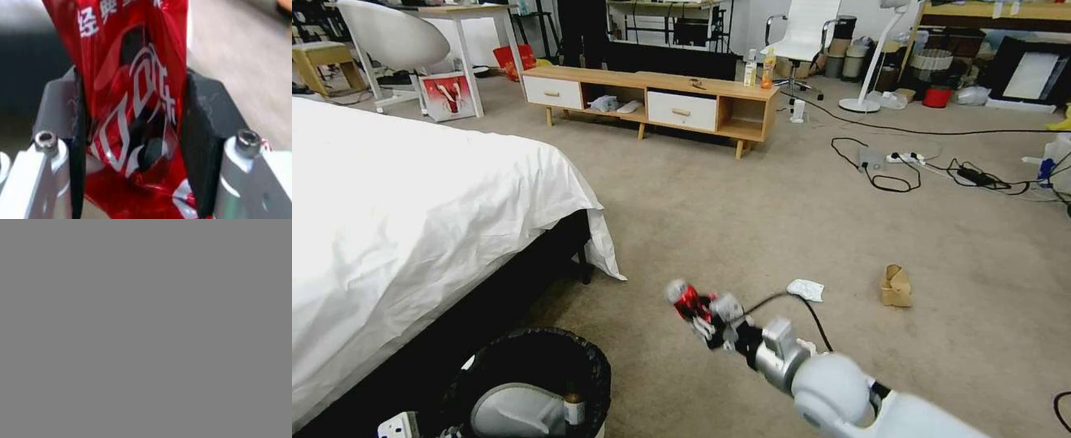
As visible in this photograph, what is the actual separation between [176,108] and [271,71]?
1.584m

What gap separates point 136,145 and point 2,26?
0.455m

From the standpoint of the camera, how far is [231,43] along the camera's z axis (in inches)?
68.48

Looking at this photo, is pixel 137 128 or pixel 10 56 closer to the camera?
pixel 137 128

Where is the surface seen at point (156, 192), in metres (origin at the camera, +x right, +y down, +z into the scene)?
(0.004, 0.026, 0.128)

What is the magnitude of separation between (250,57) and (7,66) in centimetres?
137.1

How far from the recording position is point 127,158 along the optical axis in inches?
4.82

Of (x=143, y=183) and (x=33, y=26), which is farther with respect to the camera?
(x=33, y=26)

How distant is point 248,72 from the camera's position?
4.940 ft

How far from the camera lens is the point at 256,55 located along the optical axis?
5.496 feet

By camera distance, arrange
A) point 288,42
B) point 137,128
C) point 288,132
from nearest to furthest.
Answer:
1. point 137,128
2. point 288,132
3. point 288,42

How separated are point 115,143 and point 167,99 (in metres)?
0.025

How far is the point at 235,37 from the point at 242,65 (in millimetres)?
316

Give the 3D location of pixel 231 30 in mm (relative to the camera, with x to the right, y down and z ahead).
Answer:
(522, -371, 1893)

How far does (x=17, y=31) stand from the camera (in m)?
0.503

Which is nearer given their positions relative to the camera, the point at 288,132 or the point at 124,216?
the point at 124,216

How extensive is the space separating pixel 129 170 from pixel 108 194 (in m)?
0.013

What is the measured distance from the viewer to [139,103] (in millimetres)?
116

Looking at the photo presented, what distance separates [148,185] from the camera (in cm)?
12.7

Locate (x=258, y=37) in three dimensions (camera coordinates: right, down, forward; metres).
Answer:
(0.679, -0.336, 1.891)

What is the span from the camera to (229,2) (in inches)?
91.99

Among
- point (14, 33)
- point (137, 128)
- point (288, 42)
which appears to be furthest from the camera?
point (288, 42)

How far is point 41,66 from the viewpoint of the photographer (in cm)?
58.2
